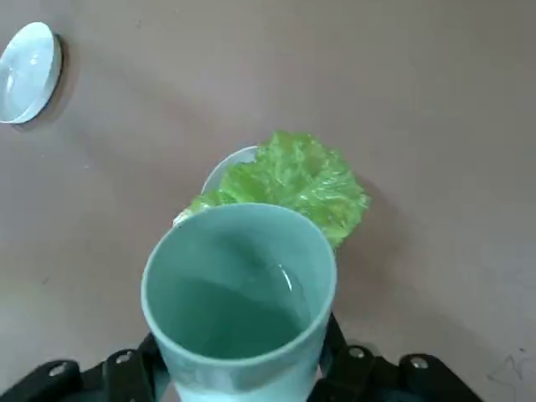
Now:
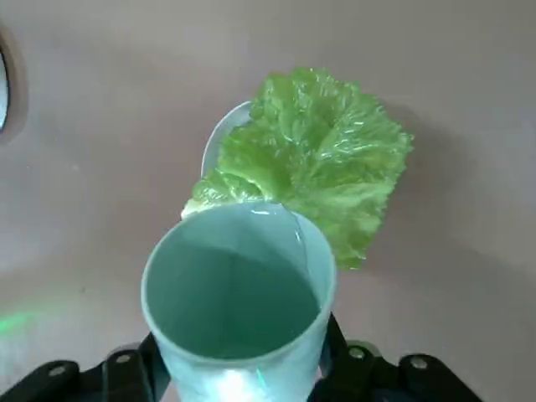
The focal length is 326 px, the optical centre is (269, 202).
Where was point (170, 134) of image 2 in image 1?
[182, 160]
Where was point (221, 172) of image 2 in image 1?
[220, 190]
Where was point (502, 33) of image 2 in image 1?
[446, 150]
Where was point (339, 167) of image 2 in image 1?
[312, 209]
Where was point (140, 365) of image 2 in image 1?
on the gripper
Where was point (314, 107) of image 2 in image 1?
[304, 162]
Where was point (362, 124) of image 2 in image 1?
[335, 180]
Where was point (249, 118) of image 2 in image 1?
[253, 159]
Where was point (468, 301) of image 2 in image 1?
[393, 354]
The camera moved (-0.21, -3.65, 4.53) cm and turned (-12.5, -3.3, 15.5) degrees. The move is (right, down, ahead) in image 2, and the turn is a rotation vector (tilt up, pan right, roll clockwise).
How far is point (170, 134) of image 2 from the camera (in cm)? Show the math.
Match in image 1: (182, 160)
Lens distortion: small
Without the rotation = (182, 160) rotated by (12.5, 3.3, -15.5) degrees = (180, 110)
Disparity in y = 110 - 134 = -24 px
Pixels from centre = 110 - 202 = -92 px
Depth = (focal length × move down - pixels from centre × move ahead) / disparity = (326 × (-3.65) - (-92) × 4.53) / (-24) = (-1189.9 - (-416.76)) / (-24) = -773.14 / (-24) = 32.2 cm
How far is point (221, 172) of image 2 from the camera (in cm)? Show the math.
Match in image 1: (220, 190)
Lens distortion: small
Without the rotation = (220, 190) rotated by (12.5, 3.3, -15.5) degrees = (227, 130)
Disparity in y = 130 - 172 = -42 px
Pixels from centre = 130 - 202 = -72 px
Depth = (focal length × move down - pixels from centre × move ahead) / disparity = (326 × (-3.65) - (-72) × 4.53) / (-42) = (-1189.9 - (-326.16)) / (-42) = -863.74 / (-42) = 20.6 cm
